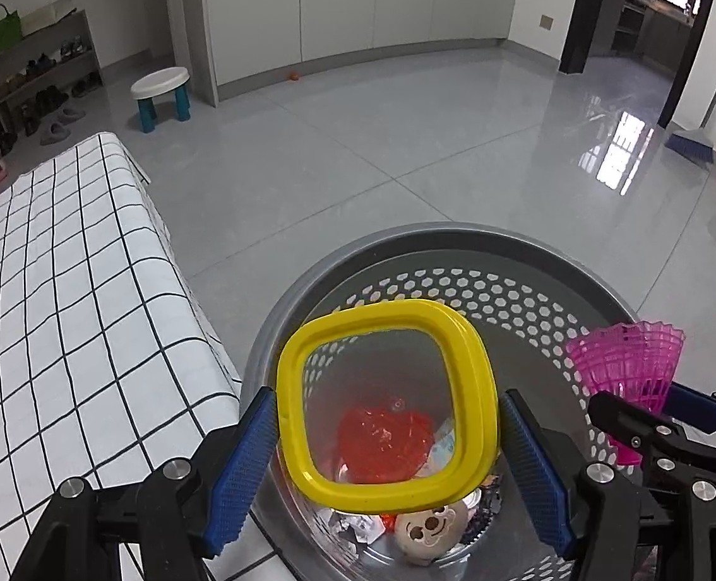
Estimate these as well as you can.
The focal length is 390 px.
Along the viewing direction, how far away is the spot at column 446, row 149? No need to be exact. roughly 1.2 metres
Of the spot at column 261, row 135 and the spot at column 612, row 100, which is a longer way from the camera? the spot at column 612, row 100
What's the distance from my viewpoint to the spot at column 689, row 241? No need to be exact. roughly 1.0 metres
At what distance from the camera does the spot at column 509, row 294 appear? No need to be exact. roughly 0.3 metres
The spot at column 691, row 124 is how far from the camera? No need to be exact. roughly 1.5 metres
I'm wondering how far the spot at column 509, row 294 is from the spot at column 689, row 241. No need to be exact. roughly 1.2 metres
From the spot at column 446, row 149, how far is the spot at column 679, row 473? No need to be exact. roughly 1.3 metres
